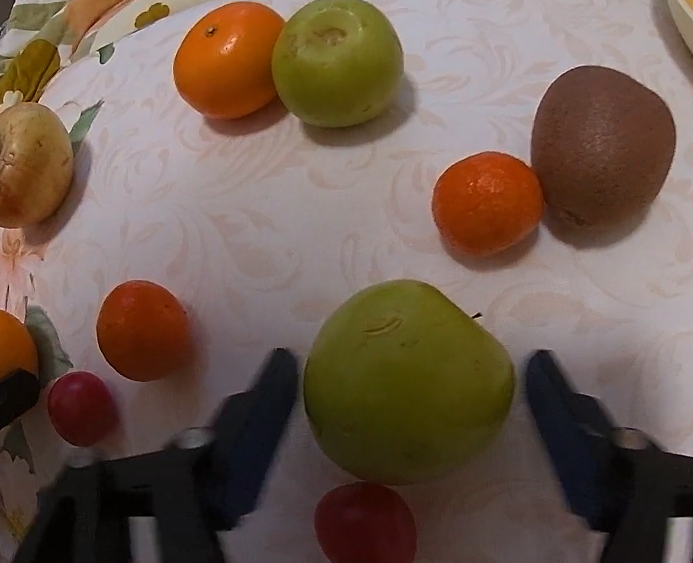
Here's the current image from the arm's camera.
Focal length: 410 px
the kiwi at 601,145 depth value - 4 inches
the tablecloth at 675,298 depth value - 4 inches
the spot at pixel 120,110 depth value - 8 inches
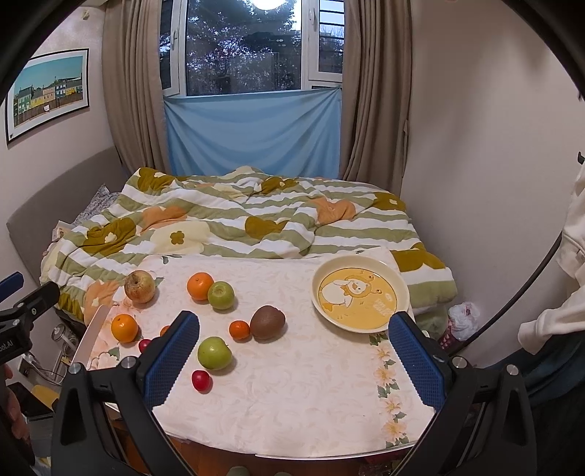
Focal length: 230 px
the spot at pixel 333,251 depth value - 33 inches
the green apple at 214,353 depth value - 12 inches
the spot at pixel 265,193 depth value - 49 inches
